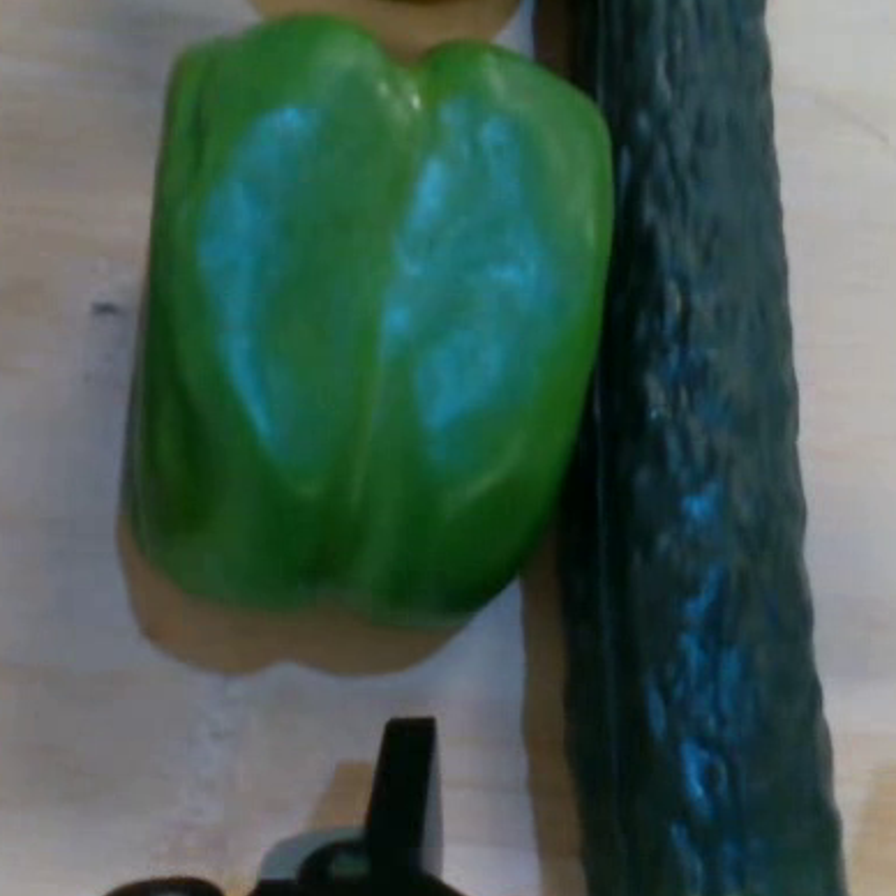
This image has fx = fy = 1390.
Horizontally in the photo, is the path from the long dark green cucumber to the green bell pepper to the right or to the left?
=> left
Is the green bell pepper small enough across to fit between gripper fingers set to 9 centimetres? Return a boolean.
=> true
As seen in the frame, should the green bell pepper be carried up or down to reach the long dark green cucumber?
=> down
